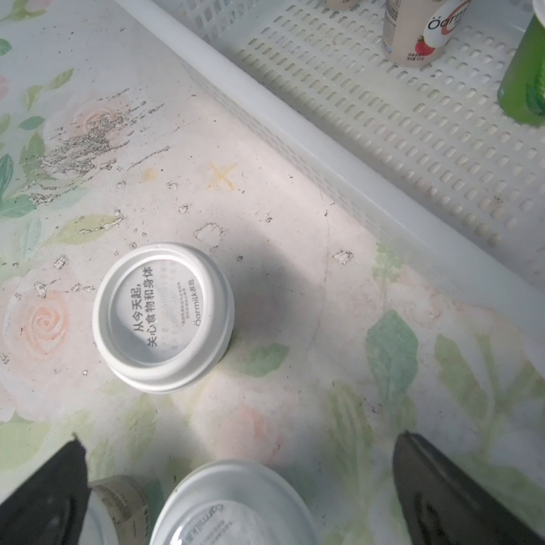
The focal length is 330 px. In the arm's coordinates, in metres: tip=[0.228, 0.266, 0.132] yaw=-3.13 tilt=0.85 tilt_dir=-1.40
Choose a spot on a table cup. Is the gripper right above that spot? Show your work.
Table cup: at (233, 509)
Where the gripper would land: (269, 423)
Error right in the image ~ -0.009 m
Error up in the image ~ -0.025 m
Image right, in the arm's axes = (cos(yaw), sin(yaw)) = (cos(-3.13), sin(-3.13)) = (-1.000, -0.012)
Image up, in the arm's axes = (-sin(yaw), cos(yaw)) = (0.012, -1.000)
Move = error right * image right + error up * image up = -0.009 * (-1.000, -0.012) + (-0.025) * (0.012, -1.000) = (0.009, 0.025) m
Target = tip + move = (0.228, 0.266) + (0.009, 0.025) = (0.237, 0.291) m
Length of the move = sqrt(0.009**2 + 0.025**2) = 0.027 m
Lined up (within 0.02 m)? 0.027 >= 0.02, so no
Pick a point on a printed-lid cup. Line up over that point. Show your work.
Printed-lid cup: at (165, 316)
Where the gripper would land: (269, 423)
Error right in the image ~ -0.045 m
Error up in the image ~ 0.049 m
Image right, in the arm's axes = (cos(yaw), sin(yaw)) = (cos(-3.13), sin(-3.13)) = (-1.000, -0.012)
Image up, in the arm's axes = (-sin(yaw), cos(yaw)) = (0.012, -1.000)
Move = error right * image right + error up * image up = -0.045 * (-1.000, -0.012) + 0.049 * (0.012, -1.000) = (0.046, -0.048) m
Target = tip + move = (0.228, 0.266) + (0.046, -0.048) = (0.274, 0.218) m
Length of the move = sqrt(0.046**2 + (-0.048)**2) = 0.066 m
Lined up to begin with (within 0.02 m)? 0.066 >= 0.02, so no
